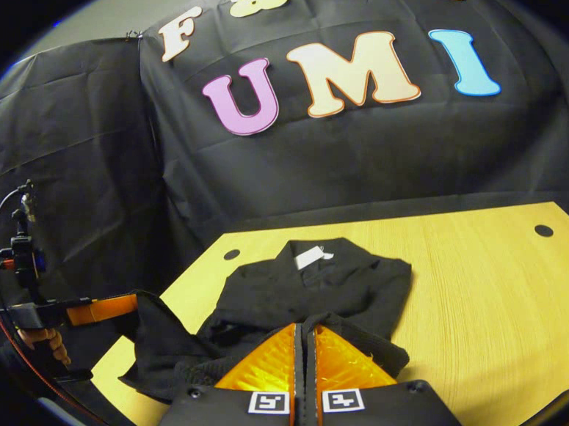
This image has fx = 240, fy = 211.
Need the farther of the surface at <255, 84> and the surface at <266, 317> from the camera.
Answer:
The surface at <255, 84>.
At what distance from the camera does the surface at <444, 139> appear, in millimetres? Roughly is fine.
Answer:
608 millimeters.
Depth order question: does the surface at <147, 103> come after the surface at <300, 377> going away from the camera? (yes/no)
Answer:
Yes.
